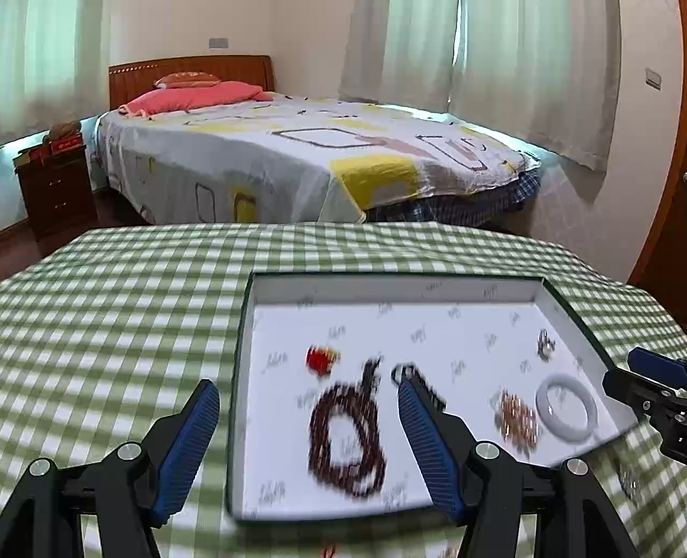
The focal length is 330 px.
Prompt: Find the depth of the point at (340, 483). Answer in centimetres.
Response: 16.8

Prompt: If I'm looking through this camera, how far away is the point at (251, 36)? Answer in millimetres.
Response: 2137

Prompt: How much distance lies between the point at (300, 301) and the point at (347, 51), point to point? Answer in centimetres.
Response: 213.9

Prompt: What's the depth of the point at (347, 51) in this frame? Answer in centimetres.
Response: 180.6

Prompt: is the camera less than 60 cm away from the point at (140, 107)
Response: no

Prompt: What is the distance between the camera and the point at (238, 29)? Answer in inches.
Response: 79.7

